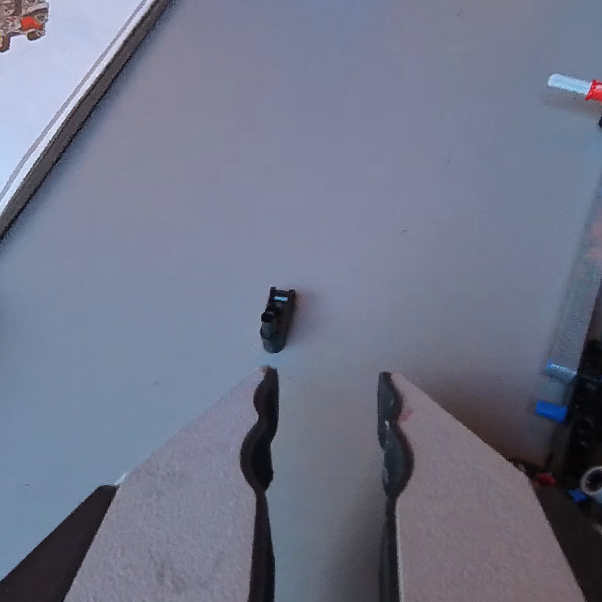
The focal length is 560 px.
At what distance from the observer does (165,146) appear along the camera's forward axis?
0.25m

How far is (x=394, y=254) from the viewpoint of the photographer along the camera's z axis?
0.703ft

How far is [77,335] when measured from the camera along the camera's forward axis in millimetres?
200

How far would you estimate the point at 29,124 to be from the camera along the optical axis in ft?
0.84

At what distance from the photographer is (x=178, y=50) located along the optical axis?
0.29 meters

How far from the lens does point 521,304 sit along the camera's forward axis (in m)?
0.20

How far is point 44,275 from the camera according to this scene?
0.712 feet
